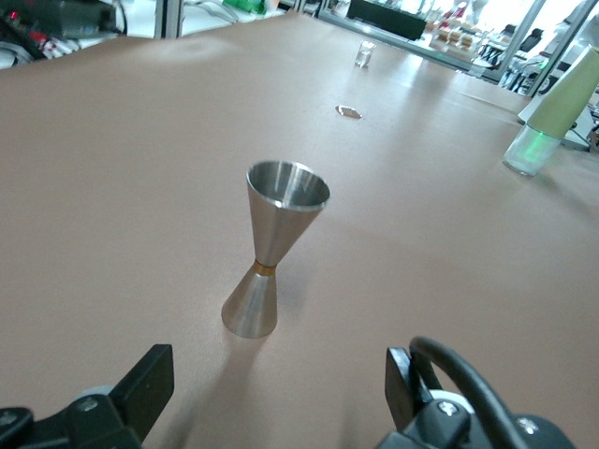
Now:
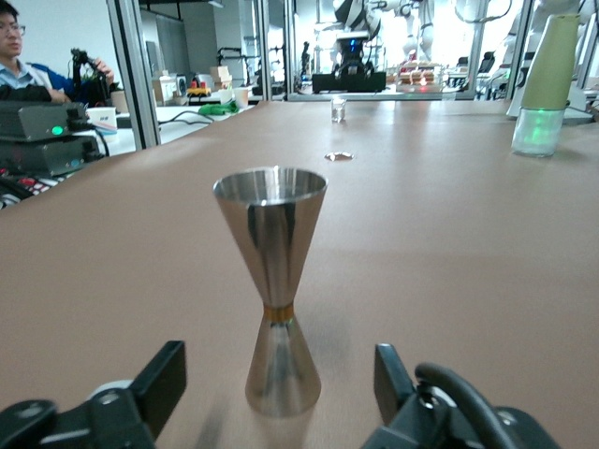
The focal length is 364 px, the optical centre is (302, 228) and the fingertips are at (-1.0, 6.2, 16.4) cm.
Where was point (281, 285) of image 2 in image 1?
[273, 254]
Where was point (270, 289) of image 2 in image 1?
[265, 254]
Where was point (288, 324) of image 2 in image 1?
[269, 278]
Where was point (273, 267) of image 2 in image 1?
[273, 242]
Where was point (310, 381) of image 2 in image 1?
[270, 318]
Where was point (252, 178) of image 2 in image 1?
[277, 169]
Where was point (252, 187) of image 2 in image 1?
[274, 177]
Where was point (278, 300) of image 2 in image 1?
[268, 262]
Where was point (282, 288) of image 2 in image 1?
[273, 255]
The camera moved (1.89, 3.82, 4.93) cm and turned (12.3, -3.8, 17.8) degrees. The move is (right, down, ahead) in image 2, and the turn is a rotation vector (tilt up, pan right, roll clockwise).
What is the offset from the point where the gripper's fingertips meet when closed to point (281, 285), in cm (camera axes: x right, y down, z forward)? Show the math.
Same point in image 1: (273, 254)
Lens distortion: small
With the camera's turn undone = (273, 254) rotated by (-12.3, 3.8, -17.8) degrees = (318, 338)
Parallax in y = 338 − 285 = 53 px
Pixels from centre = 338 − 228 = 110 px
Depth = (focal length × move down − pixels from centre × move ahead) / parallax = (364 × 3.82 − 110 × 4.93) / 53 = (1390.48 − 542.3) / 53 = 848.18 / 53 = 16.0 cm
Right of the camera = (x − centre x) × depth / focal length = (281 − 302) × 16.0 / 364 = -0.9 cm
Down from the camera = (y − centre y) × depth / focal length = (285 − 228) × 16.0 / 364 = 2.5 cm
Offset = (right, down, depth) − fingertips = (-0.9, 2.5, 16.0) − (-1.0, 6.2, 16.4) = (0.1, -3.7, -0.4) cm
Would closing now pinch that exact spot? no
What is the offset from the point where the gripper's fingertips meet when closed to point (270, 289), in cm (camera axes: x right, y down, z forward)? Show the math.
Same point in image 1: (265, 254)
Lens distortion: small
With the camera's turn undone = (265, 254) rotated by (-12.3, 3.8, -17.8) degrees = (310, 340)
Parallax in y = 340 − 289 = 51 px
Pixels from centre = 340 − 228 = 112 px
Depth = (focal length × move down − pixels from centre × move ahead) / parallax = (364 × 3.82 − 112 × 4.93) / 51 = (1390.48 − 552.16) / 51 = 838.32 / 51 = 16.4 cm
Right of the camera = (x − centre x) × depth / focal length = (270 − 302) × 16.4 / 364 = -1.4 cm
Down from the camera = (y − centre y) × depth / focal length = (289 − 228) × 16.4 / 364 = 2.7 cm
Offset = (right, down, depth) − fingertips = (-1.4, 2.7, 16.4) − (-1.0, 6.2, 16.4) = (-0.4, -3.5, 0.0) cm
Would closing now pinch that exact spot? no
